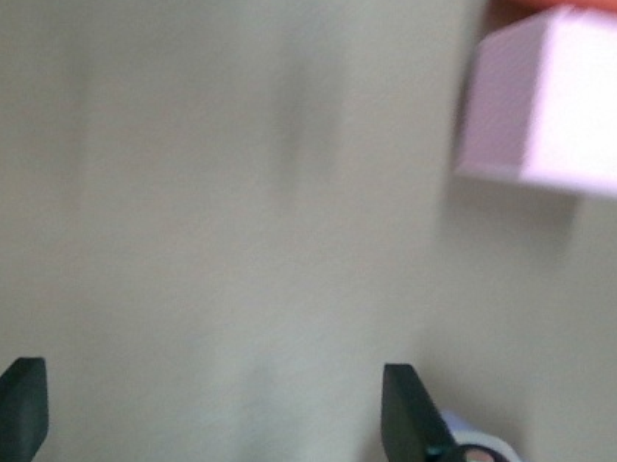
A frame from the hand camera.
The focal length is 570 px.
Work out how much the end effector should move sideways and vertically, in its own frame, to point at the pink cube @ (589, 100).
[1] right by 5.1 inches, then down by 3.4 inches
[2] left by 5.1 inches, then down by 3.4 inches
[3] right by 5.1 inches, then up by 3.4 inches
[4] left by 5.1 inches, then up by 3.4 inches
[3] right by 5.1 inches, then up by 3.4 inches
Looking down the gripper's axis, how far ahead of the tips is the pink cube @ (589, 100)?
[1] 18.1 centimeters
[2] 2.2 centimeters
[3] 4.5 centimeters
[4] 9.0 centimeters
[3] 4.5 centimeters
